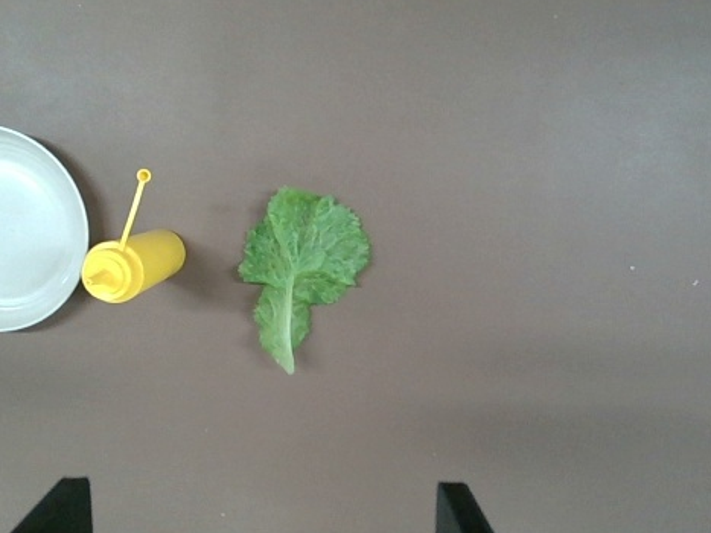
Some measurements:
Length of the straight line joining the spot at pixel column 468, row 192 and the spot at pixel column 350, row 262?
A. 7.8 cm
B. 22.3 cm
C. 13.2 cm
C.
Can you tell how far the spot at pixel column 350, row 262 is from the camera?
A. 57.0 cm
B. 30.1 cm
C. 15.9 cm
A.
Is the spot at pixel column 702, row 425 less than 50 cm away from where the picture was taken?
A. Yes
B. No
B.
